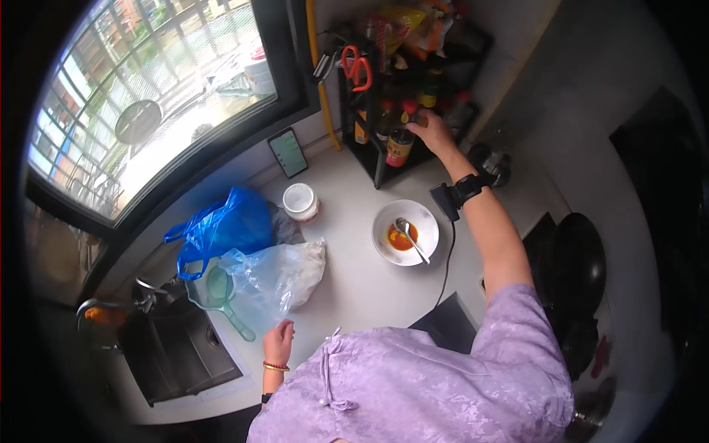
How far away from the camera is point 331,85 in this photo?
1.575 ft

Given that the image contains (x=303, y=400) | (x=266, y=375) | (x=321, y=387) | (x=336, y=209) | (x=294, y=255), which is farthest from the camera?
(x=336, y=209)

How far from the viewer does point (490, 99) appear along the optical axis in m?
0.512

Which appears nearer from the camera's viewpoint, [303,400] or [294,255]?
[303,400]

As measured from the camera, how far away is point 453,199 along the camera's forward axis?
0.375 metres

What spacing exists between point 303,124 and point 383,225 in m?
0.358

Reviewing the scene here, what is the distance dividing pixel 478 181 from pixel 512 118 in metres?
0.559

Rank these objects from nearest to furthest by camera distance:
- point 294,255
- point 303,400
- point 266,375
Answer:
1. point 303,400
2. point 266,375
3. point 294,255

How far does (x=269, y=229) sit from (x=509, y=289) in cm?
54.9

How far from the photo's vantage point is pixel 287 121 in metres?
0.533

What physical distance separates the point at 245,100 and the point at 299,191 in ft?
1.100

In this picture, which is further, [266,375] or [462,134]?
[462,134]

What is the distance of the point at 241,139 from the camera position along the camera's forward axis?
0.481 meters

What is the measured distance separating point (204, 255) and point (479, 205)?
1.663 feet

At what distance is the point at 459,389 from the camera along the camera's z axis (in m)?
0.148

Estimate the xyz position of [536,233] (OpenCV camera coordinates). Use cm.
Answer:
(55.9, 5.9, 61.6)

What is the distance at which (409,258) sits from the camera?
572mm

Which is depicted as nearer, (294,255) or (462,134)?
(294,255)

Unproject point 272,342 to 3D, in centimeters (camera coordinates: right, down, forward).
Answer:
(-20.8, 26.8, 39.6)

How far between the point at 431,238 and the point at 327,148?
16.77 inches

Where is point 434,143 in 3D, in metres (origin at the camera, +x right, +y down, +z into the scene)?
(0.117, -0.135, 0.393)

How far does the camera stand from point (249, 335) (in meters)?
0.453

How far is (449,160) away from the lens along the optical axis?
37.1 cm
